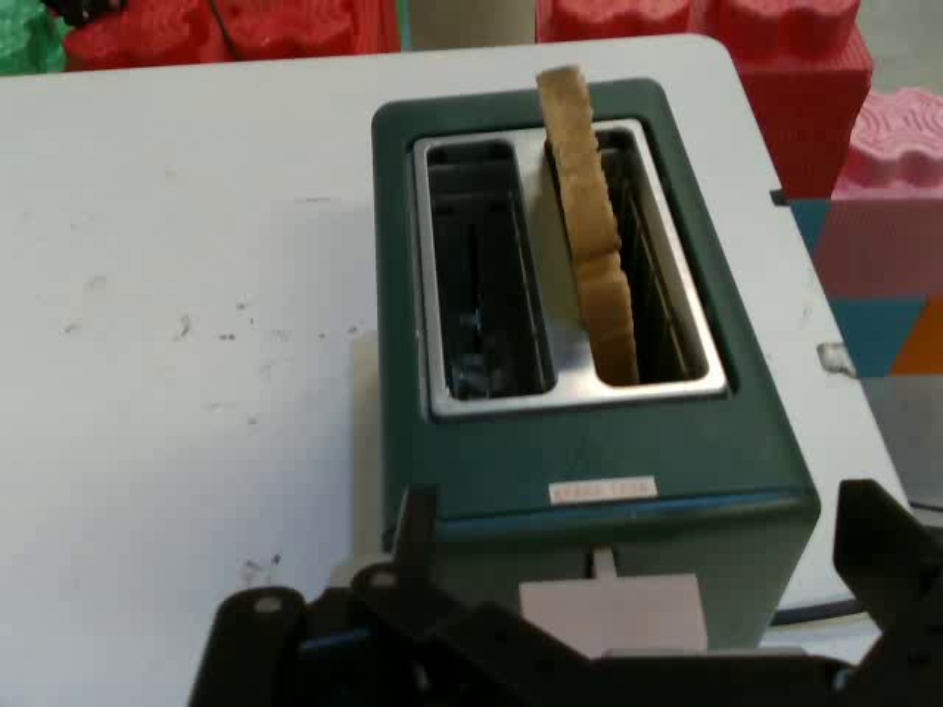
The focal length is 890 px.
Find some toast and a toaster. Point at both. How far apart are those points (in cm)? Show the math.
Toast: pixel (590, 251), depth ~ 27.4 cm
Toaster: pixel (766, 455), depth ~ 25.6 cm
Difference across the image ~ 7.7 cm
Depth difference = 27.4 - 25.6 = 1.8 cm
Total distance = sqrt(difference across the image**2 + depth difference**2) = sqrt(7.7**2 + 1.8**2) = 7.9 cm
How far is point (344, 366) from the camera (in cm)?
48.8
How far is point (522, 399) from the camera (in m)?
0.27
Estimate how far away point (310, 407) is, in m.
0.47
